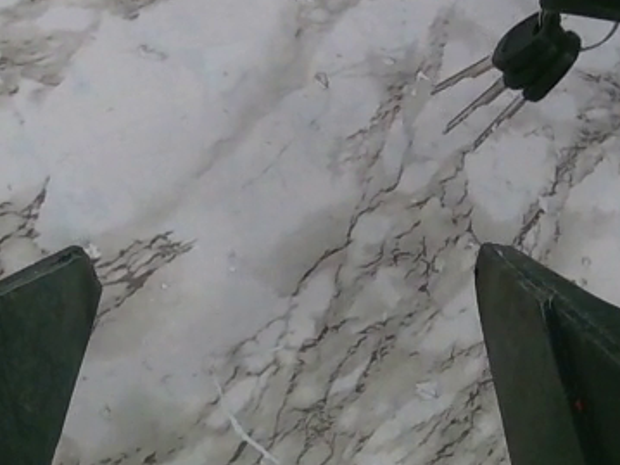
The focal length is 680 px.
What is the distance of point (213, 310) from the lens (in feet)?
0.859

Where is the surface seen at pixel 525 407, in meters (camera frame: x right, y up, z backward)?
(0.037, -0.030, -0.119)

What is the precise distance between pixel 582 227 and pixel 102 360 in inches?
9.83

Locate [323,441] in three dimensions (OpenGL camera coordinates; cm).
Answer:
(0.5, -8.0, -26.6)

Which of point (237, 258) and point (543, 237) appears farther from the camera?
point (543, 237)

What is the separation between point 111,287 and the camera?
0.814ft

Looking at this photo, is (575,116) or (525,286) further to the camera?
(575,116)

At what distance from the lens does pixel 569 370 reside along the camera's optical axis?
0.098 m

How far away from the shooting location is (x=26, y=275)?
0.402 ft

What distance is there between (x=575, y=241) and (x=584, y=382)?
10.93 inches

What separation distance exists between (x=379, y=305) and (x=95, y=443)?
12.4 centimetres

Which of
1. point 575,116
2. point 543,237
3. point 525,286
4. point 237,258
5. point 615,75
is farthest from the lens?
point 615,75

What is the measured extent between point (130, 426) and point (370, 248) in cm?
12.2

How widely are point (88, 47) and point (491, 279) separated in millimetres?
200

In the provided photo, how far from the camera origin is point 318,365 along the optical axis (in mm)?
273

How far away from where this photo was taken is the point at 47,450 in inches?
4.95

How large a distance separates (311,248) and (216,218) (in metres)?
0.042

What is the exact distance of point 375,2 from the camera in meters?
0.339

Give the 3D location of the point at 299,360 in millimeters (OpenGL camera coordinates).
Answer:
(-4, -50, -271)

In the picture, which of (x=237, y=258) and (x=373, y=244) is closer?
(x=237, y=258)

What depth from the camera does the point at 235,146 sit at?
284 millimetres

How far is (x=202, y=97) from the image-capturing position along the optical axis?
0.284 metres

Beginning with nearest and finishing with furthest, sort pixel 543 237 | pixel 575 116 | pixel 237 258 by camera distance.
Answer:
1. pixel 237 258
2. pixel 543 237
3. pixel 575 116
